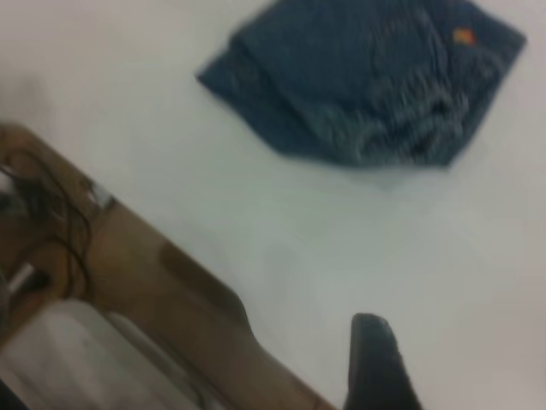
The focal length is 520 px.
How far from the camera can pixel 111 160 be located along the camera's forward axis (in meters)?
0.545

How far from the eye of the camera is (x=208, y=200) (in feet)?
1.717

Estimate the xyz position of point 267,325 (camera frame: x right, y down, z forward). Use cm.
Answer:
(-0.5, 11.2, 48.2)

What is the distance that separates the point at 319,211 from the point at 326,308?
9.4 centimetres

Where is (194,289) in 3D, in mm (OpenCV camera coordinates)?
(-75, 80, 494)

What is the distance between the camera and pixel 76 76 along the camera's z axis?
1.903ft

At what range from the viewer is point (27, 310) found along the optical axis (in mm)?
499

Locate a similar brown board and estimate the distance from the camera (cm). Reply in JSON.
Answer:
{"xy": [171, 292], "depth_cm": 49.5}

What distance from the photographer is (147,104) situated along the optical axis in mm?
562

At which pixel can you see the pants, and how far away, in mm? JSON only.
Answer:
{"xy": [367, 85], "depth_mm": 507}

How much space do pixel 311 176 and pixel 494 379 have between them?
0.246m

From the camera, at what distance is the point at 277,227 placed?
51.0 cm

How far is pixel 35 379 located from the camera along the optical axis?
0.477m

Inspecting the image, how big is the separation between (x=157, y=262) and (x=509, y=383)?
335 millimetres

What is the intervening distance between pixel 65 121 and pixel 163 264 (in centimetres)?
19.9

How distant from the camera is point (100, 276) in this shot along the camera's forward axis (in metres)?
0.505
